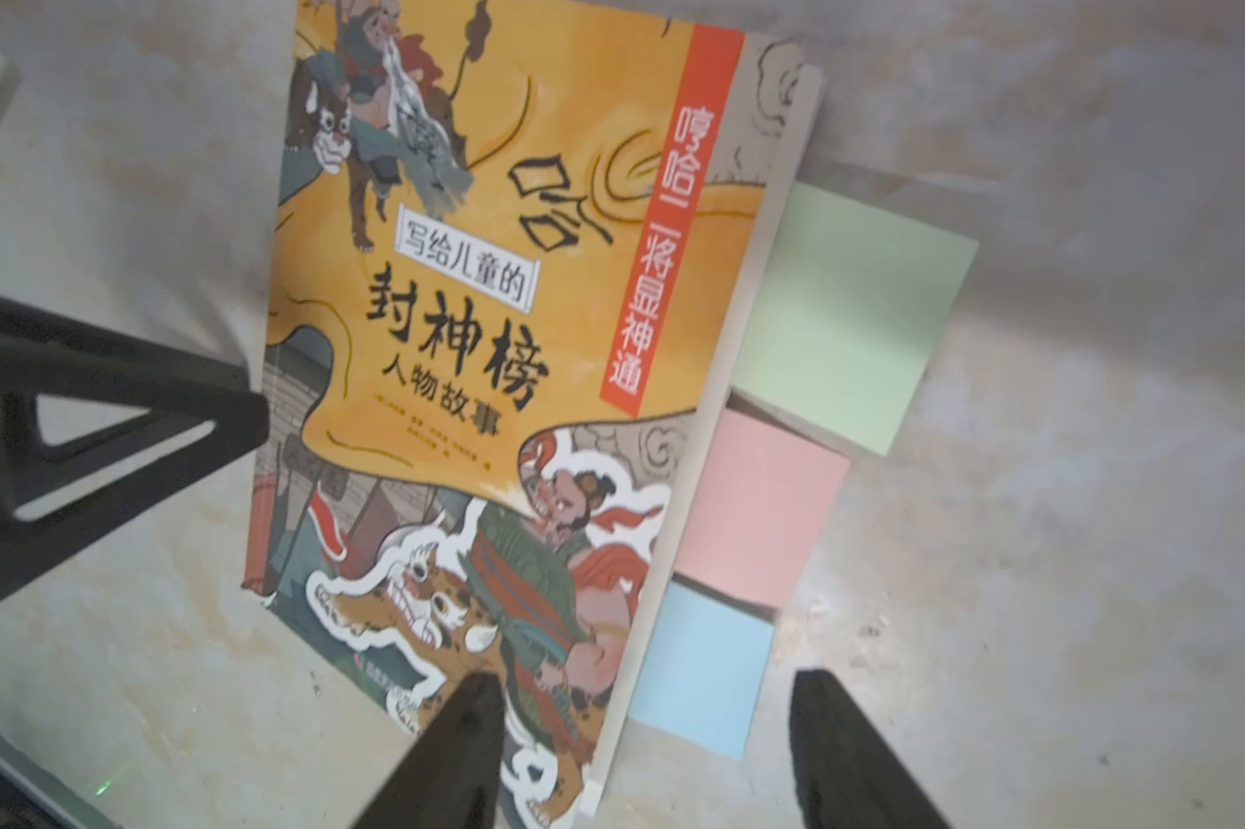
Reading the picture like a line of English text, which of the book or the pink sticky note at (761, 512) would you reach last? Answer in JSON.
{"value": "the pink sticky note"}
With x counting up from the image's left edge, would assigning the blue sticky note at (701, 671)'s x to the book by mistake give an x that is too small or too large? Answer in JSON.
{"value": "too large"}
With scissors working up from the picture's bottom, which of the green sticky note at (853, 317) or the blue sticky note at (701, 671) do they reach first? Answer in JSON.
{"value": "the blue sticky note"}
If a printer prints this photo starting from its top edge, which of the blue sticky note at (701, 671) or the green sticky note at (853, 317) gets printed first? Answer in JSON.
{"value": "the green sticky note"}
